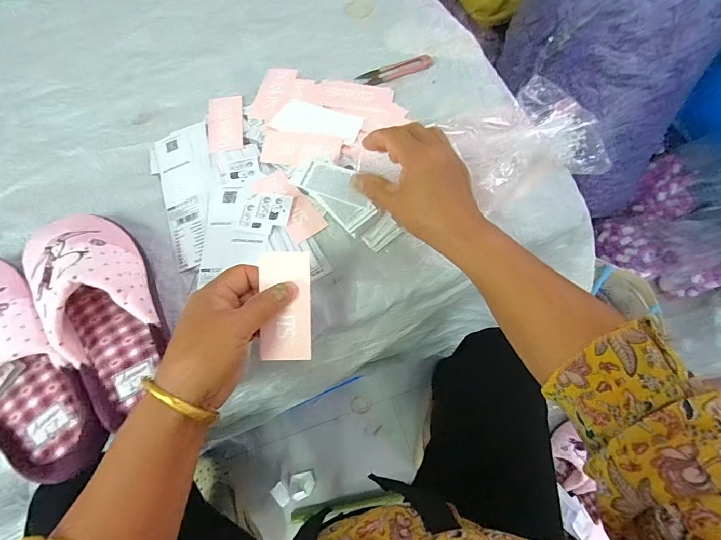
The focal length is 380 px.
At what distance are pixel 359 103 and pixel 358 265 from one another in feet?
0.74

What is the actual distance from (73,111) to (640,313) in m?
1.00

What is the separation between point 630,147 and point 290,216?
31.64 inches

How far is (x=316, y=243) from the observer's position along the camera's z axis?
0.43m

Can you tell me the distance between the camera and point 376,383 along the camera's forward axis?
0.87 meters

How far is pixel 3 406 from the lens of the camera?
1.108 ft

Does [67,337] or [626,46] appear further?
[626,46]

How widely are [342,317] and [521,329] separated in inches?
6.82

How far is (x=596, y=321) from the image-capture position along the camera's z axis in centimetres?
29.4

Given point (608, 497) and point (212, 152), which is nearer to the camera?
point (608, 497)

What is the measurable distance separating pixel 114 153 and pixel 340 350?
0.37m

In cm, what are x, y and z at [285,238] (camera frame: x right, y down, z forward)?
(-8.2, -3.5, 42.2)

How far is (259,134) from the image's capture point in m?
0.48

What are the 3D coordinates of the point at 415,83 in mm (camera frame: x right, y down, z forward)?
(73, -248, 508)

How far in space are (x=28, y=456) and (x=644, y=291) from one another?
934 millimetres

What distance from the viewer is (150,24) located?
1.785 ft

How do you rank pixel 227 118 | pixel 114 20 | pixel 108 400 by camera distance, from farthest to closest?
pixel 114 20, pixel 227 118, pixel 108 400

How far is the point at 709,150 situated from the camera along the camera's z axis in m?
0.82

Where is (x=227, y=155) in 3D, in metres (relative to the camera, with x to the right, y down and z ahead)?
(-0.162, -0.140, 0.465)

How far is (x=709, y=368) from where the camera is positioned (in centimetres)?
91.5

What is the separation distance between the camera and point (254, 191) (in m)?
0.44

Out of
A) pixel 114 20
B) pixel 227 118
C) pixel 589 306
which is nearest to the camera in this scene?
pixel 589 306

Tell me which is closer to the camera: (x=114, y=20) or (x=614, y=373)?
(x=614, y=373)
